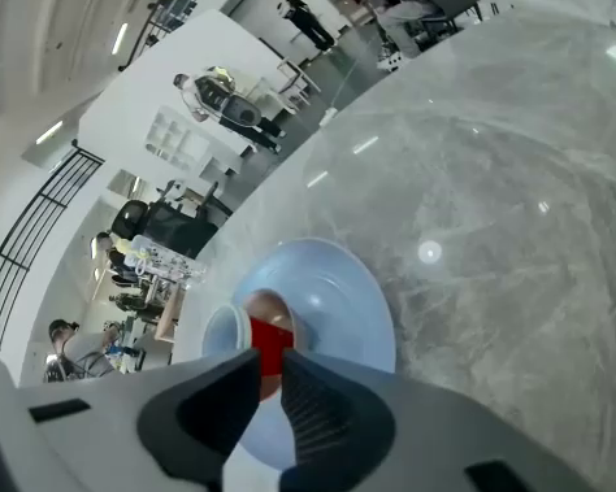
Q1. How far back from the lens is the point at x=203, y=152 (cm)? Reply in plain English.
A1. From the viewpoint of this photo, the point at x=203, y=152 is 324.8 cm away.

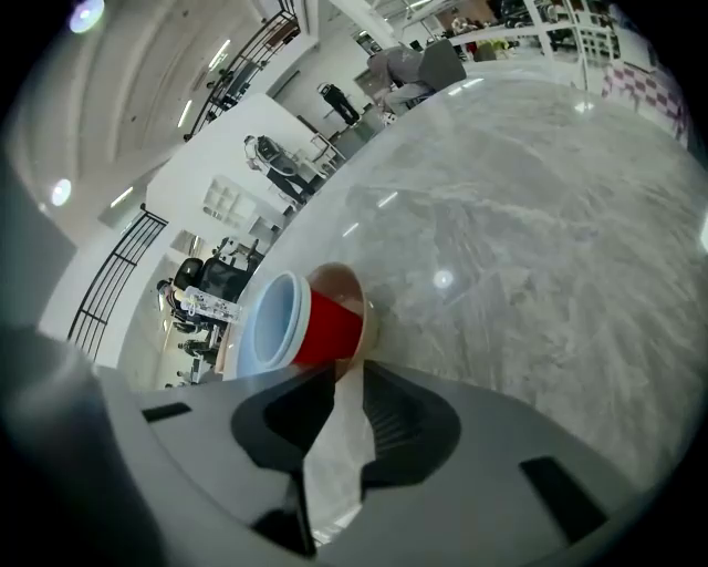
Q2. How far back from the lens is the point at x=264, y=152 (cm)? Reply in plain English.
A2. From the viewpoint of this photo, the point at x=264, y=152 is 213.6 cm away.

